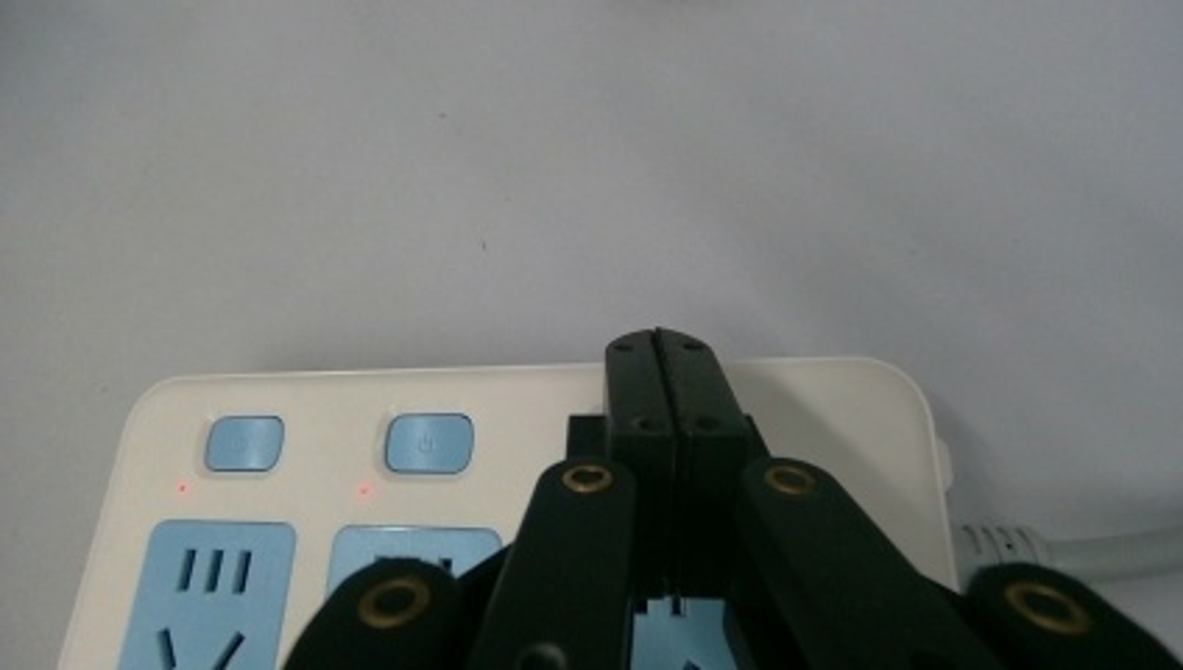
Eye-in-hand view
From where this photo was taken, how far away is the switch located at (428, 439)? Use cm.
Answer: The depth is 11.9 cm.
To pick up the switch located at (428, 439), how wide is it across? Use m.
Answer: 0.011 m, roughly.
